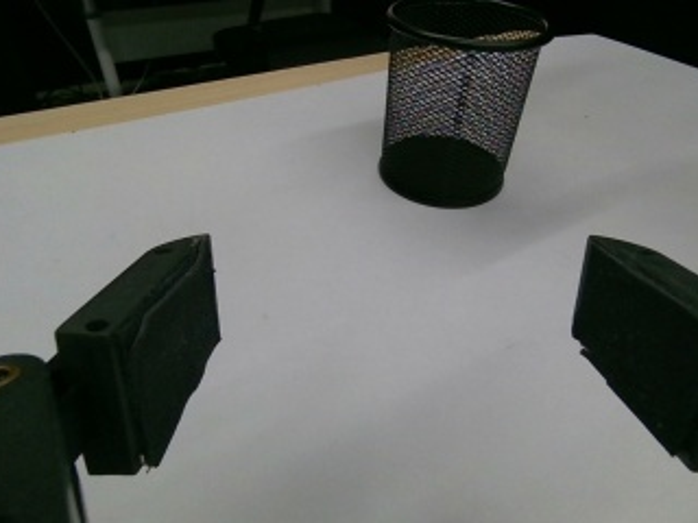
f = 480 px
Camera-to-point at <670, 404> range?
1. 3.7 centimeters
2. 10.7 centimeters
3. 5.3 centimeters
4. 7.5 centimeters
4.
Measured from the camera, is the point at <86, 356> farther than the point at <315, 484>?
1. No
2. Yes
1.
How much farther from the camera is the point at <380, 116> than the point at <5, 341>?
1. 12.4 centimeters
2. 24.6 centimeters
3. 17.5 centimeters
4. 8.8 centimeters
3.
